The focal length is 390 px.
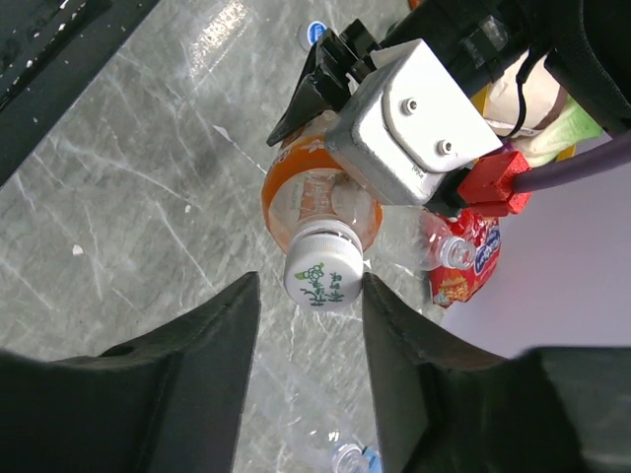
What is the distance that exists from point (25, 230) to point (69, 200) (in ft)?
0.135

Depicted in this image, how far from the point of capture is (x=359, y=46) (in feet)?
0.715

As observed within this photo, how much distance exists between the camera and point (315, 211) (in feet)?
0.536

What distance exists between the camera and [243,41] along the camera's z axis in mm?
393

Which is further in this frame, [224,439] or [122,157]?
[122,157]

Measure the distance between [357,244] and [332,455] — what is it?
65.2cm

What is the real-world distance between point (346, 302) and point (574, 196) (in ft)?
2.646

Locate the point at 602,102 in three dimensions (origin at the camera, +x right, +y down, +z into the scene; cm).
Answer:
(11.8, -5.5, 16.1)

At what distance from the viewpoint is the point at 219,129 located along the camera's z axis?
15.83 inches

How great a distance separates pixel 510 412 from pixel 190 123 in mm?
397

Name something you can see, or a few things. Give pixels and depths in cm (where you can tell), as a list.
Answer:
- orange bottle (315, 192): 16.7 cm
- clear bottle (439, 244)
- pale cap (320, 276): 14.1 cm

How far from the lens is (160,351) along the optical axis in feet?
0.247

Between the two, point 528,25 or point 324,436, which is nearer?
point 528,25

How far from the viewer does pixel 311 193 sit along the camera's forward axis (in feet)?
0.552

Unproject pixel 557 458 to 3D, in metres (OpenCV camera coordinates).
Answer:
(0.018, 0.018, 0.030)

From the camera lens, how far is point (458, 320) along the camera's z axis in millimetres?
785

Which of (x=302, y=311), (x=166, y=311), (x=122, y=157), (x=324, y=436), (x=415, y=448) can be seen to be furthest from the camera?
(x=324, y=436)

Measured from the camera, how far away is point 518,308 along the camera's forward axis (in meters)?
0.725
